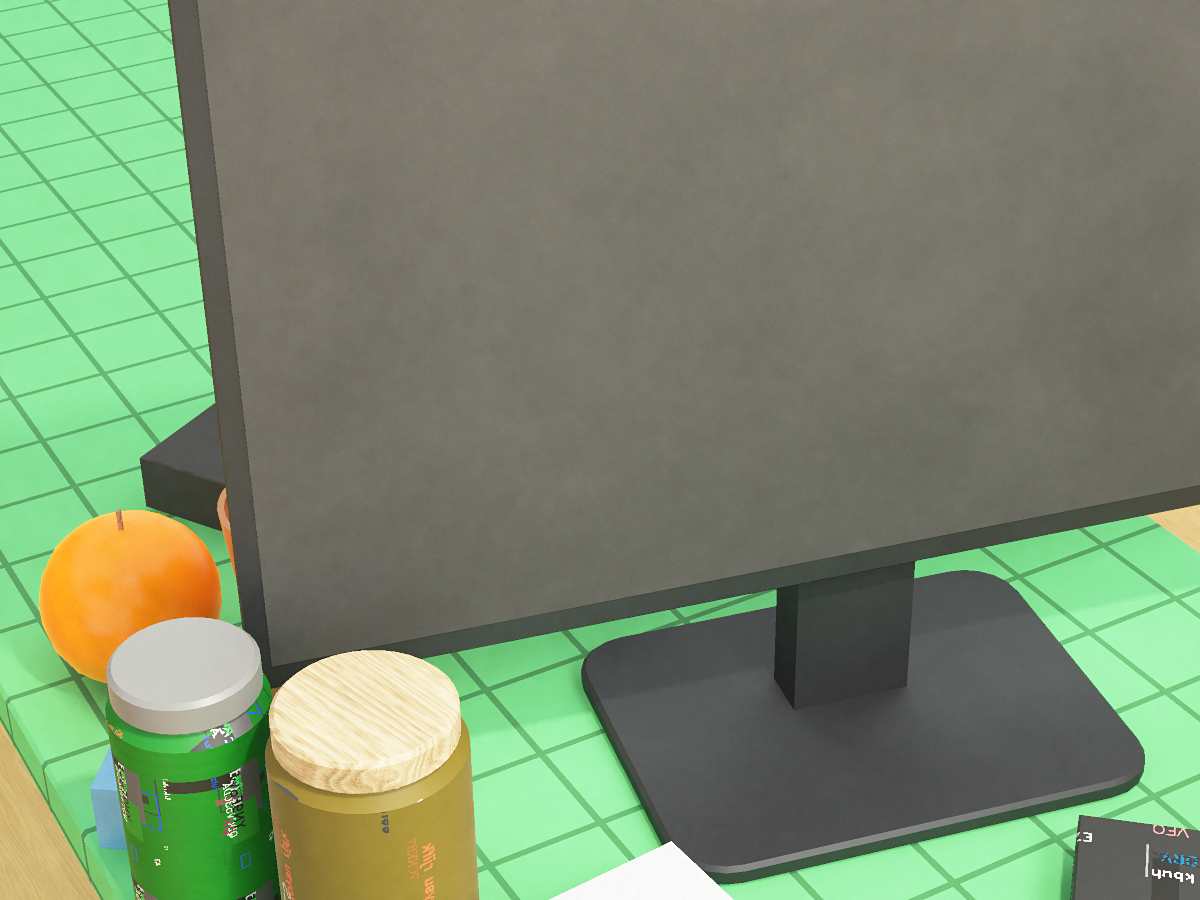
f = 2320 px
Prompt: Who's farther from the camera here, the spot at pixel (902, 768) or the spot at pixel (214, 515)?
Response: spot at pixel (214, 515)

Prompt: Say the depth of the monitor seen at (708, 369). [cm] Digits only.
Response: 92.3

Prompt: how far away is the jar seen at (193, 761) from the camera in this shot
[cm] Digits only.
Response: 87.0

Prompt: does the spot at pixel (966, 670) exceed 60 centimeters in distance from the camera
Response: Yes

